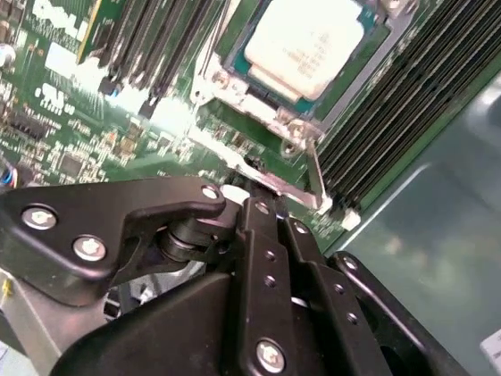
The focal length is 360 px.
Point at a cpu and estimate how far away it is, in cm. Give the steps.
Pixel: (309, 37)
Edge pixels: (265, 12), (346, 61)
Span in the image = √((346 − 265)² + (61 − 12)²) = 95 px
Actual span ≈ 4.3 cm
Depth = focal length × actual span ÷ span in the image = 360 × 4.3 ÷ 95 = 16.3 cm
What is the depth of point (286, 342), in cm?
6.9
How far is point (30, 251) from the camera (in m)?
0.067
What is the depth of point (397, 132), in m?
0.187
